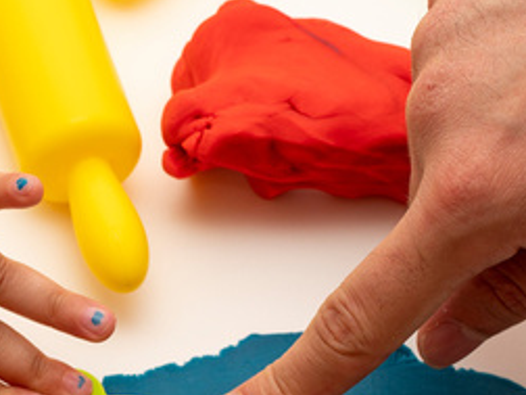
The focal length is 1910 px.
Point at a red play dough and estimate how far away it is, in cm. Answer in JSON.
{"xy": [289, 105], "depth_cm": 59.0}
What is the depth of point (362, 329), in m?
0.527
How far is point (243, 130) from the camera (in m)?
0.583
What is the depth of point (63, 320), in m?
0.566
